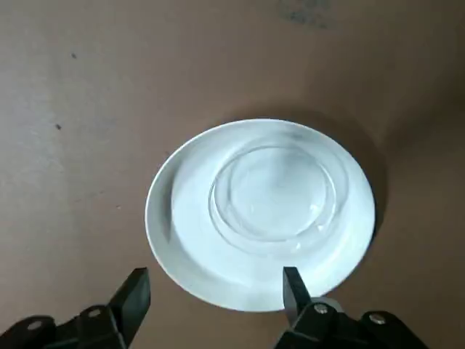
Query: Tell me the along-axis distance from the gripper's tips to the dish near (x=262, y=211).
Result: 88 millimeters
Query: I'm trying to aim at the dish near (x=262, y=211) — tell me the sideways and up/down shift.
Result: Right: 33 millimeters, up: 14 millimeters
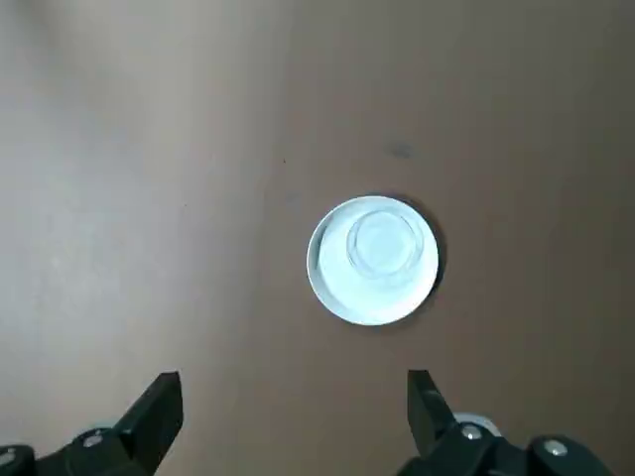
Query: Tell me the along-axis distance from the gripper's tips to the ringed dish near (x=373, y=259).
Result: 400 millimeters
